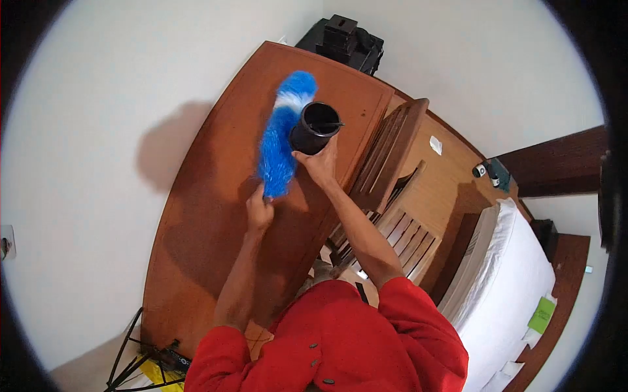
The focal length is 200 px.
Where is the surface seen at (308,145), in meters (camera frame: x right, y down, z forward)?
(0.004, -0.128, 0.446)

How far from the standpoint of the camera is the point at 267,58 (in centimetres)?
63.8

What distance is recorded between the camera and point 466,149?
136.1cm

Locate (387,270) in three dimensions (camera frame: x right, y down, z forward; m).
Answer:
(0.172, 0.147, 0.393)

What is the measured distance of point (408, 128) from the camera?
53.4 cm

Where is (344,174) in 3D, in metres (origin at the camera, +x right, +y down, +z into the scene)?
(0.120, -0.090, 0.638)

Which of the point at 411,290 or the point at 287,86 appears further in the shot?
the point at 287,86

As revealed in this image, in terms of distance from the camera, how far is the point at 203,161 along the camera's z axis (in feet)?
2.159

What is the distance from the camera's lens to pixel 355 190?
1.996 ft

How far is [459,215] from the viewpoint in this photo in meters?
1.324

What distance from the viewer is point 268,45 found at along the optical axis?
25.44 inches

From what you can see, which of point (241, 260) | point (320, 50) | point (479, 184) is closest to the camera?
point (241, 260)

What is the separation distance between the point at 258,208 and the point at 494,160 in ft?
7.097

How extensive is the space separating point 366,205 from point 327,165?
0.179 m

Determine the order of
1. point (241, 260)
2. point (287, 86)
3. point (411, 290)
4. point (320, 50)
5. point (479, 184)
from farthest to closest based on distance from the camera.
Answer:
point (479, 184) → point (320, 50) → point (287, 86) → point (241, 260) → point (411, 290)

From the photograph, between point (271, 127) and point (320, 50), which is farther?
point (320, 50)

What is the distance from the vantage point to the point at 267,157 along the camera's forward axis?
1.769ft

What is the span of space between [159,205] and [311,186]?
0.595m

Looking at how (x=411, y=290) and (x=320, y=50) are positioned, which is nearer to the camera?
(x=411, y=290)

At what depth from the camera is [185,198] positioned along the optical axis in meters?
0.675

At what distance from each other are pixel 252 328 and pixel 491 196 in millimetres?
2109

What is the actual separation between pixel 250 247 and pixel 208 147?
1.390 feet

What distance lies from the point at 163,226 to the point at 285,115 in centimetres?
63.5
